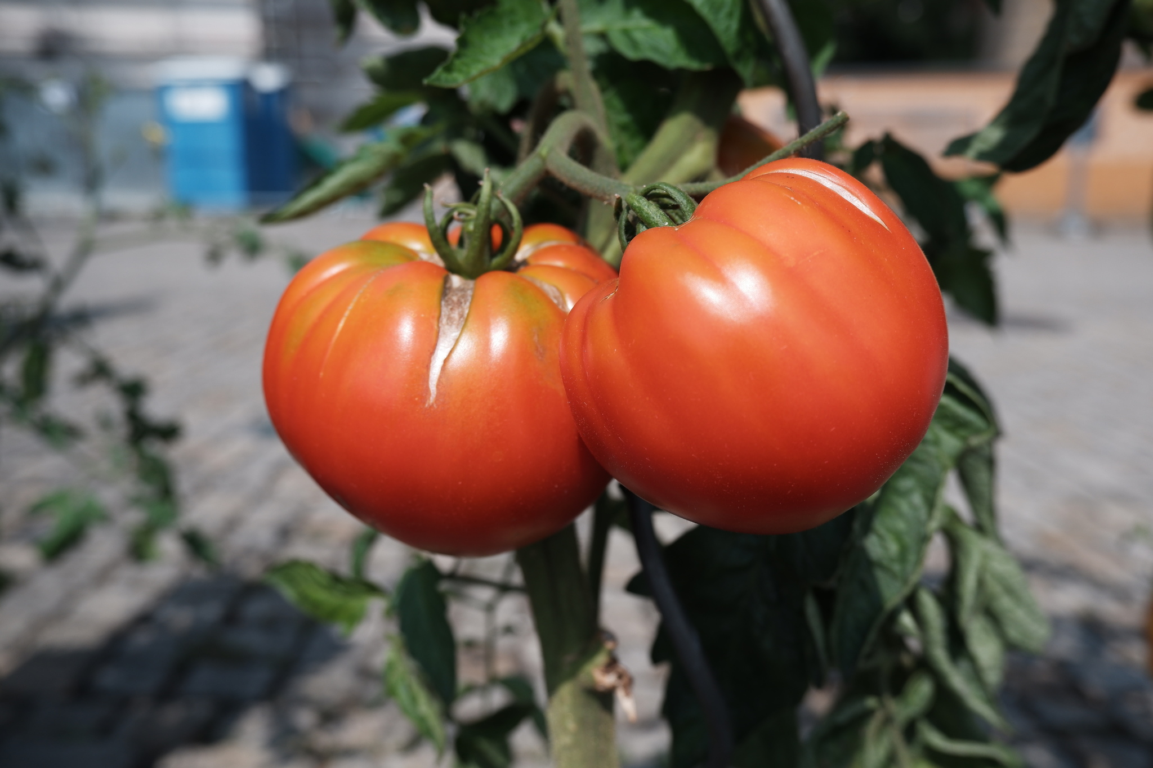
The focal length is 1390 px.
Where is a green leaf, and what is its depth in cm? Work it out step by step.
Pixel: (904, 522)
Edge pixels: (837, 662), (966, 374)
Apparent span = sqrt((966 - 837)^2 + (662 - 374)^2) = 316 px
Actual span: about 8.9 cm
Depth = focal length * actual span / apparent span = 1390 * 8.9 / 316 = 39.1 cm
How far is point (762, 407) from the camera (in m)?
0.295
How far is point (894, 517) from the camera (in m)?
0.392
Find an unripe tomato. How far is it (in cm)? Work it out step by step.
Pixel: (761, 353)
Edge pixels: (598, 459), (917, 249)
Apparent span = sqrt((917 - 598)^2 + (459 - 249)^2) = 382 px
Actual span: about 8.2 cm
Depth = focal length * actual span / apparent span = 1390 * 8.2 / 382 = 29.8 cm
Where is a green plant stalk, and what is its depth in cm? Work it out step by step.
Pixel: (676, 146)
Edge pixels: (597, 248), (731, 72)
Apparent span = sqrt((731 - 597)^2 + (248 - 72)^2) = 221 px
Actual span: about 6.2 cm
Depth = focal length * actual span / apparent span = 1390 * 6.2 / 221 = 39.0 cm
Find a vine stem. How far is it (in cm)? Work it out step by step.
Pixel: (616, 187)
Edge pixels: (505, 180), (848, 121)
Apparent span = sqrt((848 - 505)^2 + (180 - 121)^2) = 348 px
Actual span: about 8.2 cm
Depth = focal length * actual span / apparent span = 1390 * 8.2 / 348 = 32.8 cm
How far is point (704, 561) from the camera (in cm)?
39.7
